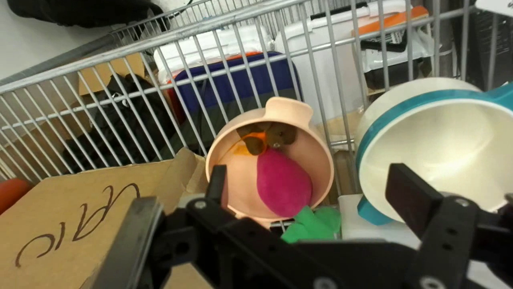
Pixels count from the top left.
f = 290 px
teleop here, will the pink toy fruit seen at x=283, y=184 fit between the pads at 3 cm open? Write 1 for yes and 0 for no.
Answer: 0
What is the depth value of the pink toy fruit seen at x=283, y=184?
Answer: Approx. 28.8 cm
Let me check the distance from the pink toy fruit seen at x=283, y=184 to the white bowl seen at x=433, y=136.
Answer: Approx. 14.4 cm
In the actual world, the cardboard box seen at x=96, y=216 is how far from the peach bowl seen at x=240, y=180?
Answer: Approx. 14.6 cm
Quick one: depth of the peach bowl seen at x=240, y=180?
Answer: Approx. 31.2 cm
